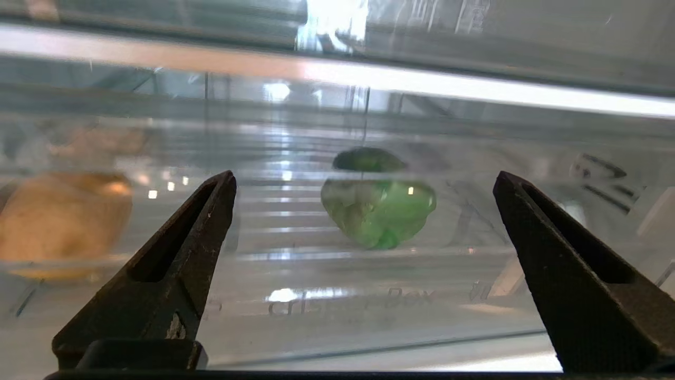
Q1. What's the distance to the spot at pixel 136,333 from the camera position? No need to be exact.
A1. 6 cm.

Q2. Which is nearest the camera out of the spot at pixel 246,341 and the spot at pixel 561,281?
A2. The spot at pixel 561,281.

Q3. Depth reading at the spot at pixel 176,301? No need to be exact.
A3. 7 cm.

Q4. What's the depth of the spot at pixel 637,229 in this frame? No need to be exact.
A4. 25 cm.

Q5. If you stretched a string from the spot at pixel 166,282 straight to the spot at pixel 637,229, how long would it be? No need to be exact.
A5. 31 cm.

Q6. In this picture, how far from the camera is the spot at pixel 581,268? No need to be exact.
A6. 8 cm.

